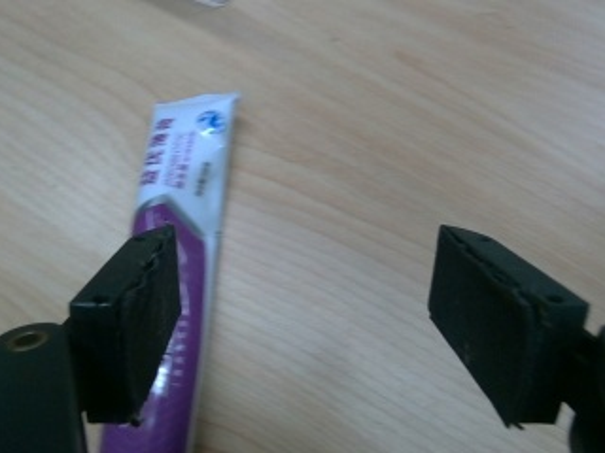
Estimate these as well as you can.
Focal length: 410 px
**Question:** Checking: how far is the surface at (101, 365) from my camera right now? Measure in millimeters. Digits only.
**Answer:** 65

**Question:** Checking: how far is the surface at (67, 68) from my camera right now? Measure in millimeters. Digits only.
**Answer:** 211

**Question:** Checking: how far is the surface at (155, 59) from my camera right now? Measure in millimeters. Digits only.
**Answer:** 219

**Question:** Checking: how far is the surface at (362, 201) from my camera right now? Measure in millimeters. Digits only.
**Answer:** 199

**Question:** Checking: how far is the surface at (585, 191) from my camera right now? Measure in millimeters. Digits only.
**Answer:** 215

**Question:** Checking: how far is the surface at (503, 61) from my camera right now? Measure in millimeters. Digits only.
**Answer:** 243

